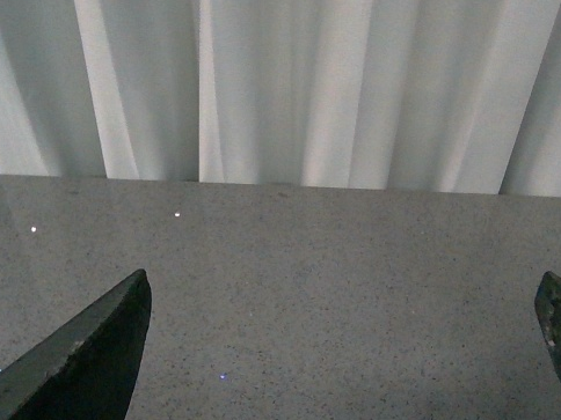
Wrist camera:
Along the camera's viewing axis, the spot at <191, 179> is 71 centimetres out.
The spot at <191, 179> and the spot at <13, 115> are 25 centimetres apart.
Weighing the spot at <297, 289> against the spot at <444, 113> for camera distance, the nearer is the spot at <297, 289>.
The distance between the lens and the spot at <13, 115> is 62 centimetres.
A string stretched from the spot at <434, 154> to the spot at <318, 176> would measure 17 centimetres.
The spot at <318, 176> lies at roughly 65 centimetres from the camera.
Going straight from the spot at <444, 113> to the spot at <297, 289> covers 32 centimetres.
